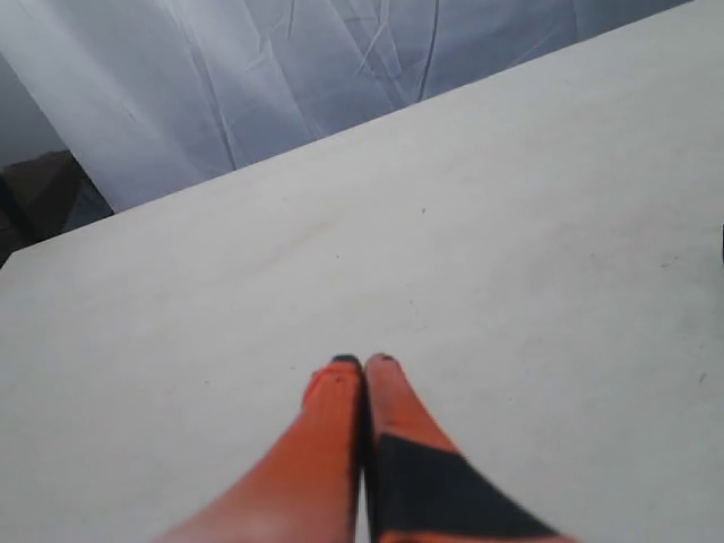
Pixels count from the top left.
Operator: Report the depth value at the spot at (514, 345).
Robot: 33.6 centimeters.
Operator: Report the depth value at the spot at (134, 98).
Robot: 74.9 centimeters.
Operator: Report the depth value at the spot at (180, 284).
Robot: 51.7 centimeters.
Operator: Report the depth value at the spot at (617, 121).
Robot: 49.6 centimeters.
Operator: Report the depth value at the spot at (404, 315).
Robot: 38.7 centimeters.
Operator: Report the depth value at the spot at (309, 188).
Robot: 58.8 centimeters.
